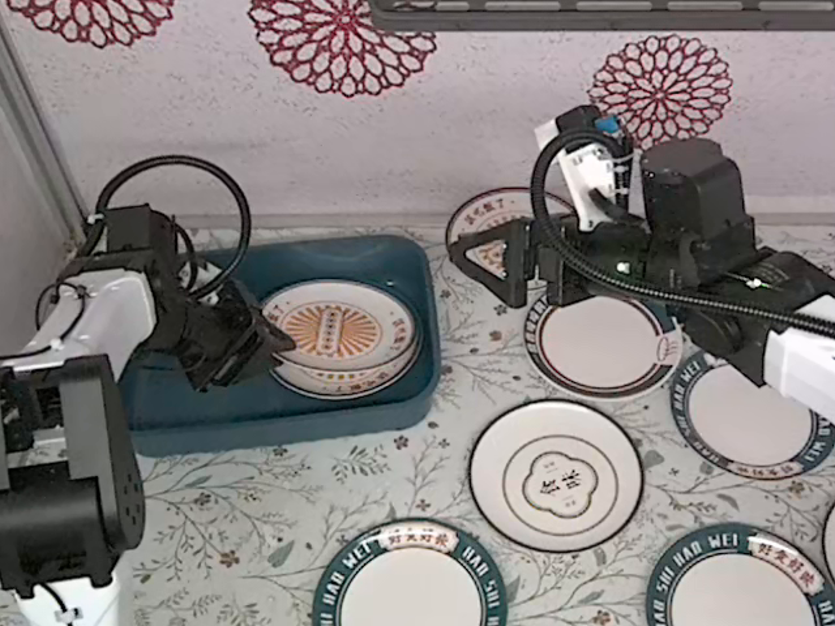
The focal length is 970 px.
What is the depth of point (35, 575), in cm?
61.1
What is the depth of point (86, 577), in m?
0.606
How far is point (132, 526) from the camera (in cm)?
60.6
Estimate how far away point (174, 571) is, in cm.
94.3
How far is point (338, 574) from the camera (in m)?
0.926
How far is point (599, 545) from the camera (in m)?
0.946
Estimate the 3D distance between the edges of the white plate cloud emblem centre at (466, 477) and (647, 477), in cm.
18.6
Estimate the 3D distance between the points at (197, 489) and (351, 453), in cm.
16.1
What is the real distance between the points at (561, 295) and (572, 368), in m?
0.374
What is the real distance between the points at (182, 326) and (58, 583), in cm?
33.1
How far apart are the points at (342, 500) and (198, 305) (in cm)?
24.5
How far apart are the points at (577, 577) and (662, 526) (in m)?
0.102
